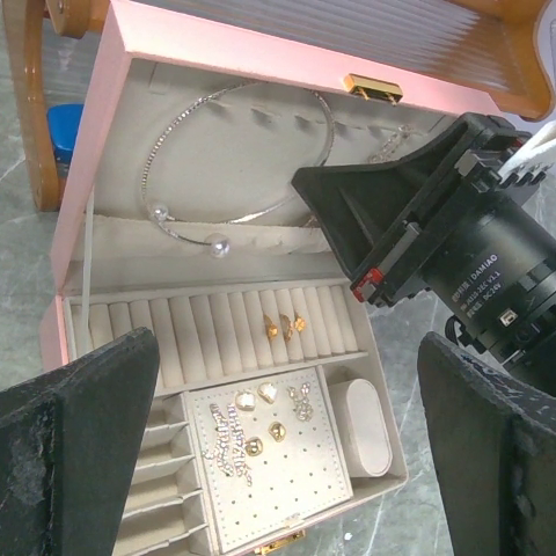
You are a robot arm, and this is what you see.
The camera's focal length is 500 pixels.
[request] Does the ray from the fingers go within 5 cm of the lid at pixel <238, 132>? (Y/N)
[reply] Y
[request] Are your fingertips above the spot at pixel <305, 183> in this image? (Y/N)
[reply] N
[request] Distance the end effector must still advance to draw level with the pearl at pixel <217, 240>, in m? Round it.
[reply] 0.13
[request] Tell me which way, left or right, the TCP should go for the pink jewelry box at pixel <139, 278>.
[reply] left
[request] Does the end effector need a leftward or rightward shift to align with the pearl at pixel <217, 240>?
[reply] left
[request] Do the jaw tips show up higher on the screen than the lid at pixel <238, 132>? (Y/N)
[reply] N
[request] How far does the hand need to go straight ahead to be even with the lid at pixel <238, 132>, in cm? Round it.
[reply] 13
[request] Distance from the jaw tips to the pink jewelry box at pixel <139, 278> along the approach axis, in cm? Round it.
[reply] 12
